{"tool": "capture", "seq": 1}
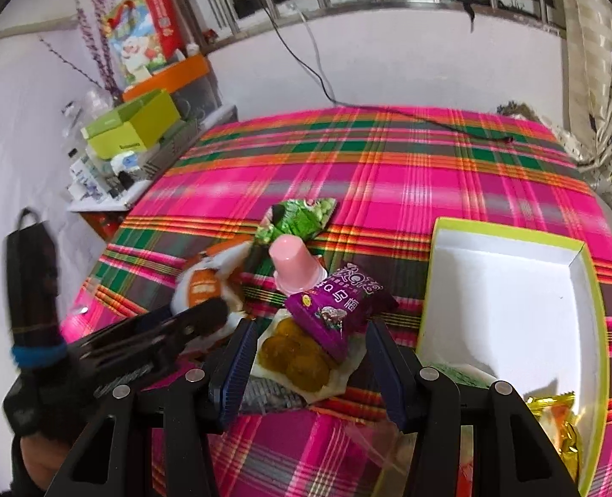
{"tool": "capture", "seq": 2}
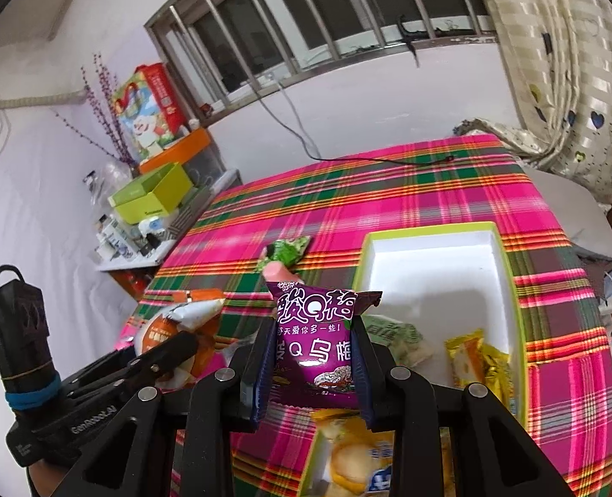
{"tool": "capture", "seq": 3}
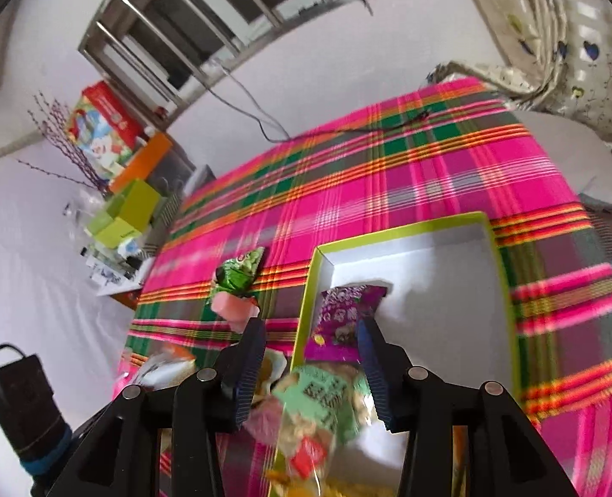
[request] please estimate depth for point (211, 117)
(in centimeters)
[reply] The z-distance from the camera to point (211, 117) is 71.2 cm.
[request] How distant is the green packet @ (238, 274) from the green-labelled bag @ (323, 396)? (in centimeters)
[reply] The vector from the green-labelled bag @ (323, 396) to the green packet @ (238, 274) has a length of 18.9 cm.
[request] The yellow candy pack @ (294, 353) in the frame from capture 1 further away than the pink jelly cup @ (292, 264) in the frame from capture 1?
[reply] no
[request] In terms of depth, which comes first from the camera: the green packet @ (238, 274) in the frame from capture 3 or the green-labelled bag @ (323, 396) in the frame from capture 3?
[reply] Of the green packet @ (238, 274) in the frame from capture 3 and the green-labelled bag @ (323, 396) in the frame from capture 3, the shallower in depth is the green-labelled bag.
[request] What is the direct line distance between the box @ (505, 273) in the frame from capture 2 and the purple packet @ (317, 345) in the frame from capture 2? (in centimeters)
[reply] As the crow flies, the box @ (505, 273) in the frame from capture 2 to the purple packet @ (317, 345) in the frame from capture 2 is 20.2 cm.
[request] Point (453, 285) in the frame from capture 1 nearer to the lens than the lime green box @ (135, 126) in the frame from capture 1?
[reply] yes
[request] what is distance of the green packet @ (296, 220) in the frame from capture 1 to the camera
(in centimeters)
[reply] From where the picture was taken, the green packet @ (296, 220) in the frame from capture 1 is about 23.3 cm away.
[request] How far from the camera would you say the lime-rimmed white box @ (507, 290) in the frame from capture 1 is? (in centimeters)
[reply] From the look of it, the lime-rimmed white box @ (507, 290) in the frame from capture 1 is 15.9 cm from the camera.
